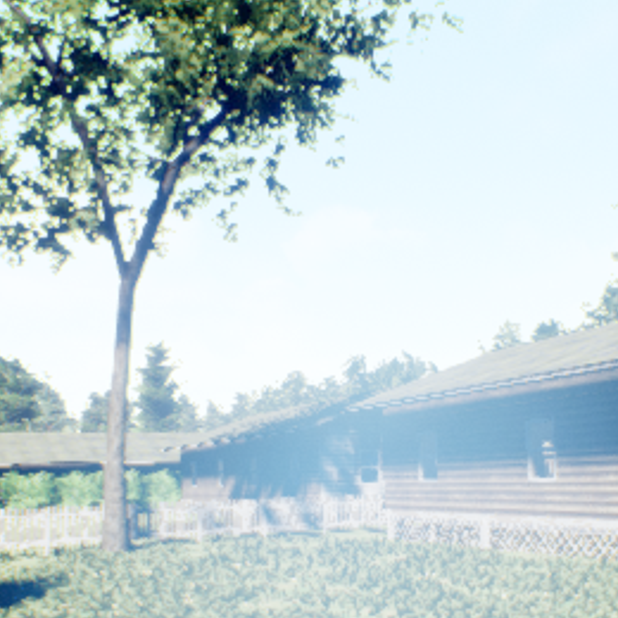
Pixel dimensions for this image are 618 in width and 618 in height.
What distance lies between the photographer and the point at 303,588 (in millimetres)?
14452

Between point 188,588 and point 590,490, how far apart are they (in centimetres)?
931

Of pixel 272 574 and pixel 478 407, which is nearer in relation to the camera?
pixel 272 574

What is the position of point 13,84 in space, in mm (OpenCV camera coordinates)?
(-7277, -5392, 20699)

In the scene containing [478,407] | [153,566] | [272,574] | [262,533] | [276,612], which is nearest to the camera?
[276,612]

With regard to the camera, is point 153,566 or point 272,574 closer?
point 272,574

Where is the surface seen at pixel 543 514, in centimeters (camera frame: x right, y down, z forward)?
(591, 524, 1818)

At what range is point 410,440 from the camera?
78.2 ft

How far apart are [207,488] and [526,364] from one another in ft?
99.4

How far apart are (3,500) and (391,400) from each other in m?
34.7

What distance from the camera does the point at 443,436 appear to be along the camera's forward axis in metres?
22.3

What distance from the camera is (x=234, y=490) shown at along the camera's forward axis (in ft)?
138

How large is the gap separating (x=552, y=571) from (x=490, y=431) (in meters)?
5.90

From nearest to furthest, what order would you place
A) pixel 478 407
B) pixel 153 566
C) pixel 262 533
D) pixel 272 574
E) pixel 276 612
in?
pixel 276 612
pixel 272 574
pixel 153 566
pixel 478 407
pixel 262 533

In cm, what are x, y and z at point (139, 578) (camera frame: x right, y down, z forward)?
(-369, 600, 1643)

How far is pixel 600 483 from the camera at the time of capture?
54.7ft

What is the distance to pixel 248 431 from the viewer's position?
40.1m

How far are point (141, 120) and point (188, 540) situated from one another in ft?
52.1

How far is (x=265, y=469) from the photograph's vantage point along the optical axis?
38.5 meters

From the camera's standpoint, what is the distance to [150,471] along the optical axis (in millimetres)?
54659

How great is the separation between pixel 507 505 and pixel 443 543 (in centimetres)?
274

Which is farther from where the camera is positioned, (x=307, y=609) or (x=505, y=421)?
(x=505, y=421)

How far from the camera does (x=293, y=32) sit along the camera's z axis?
24.6 meters
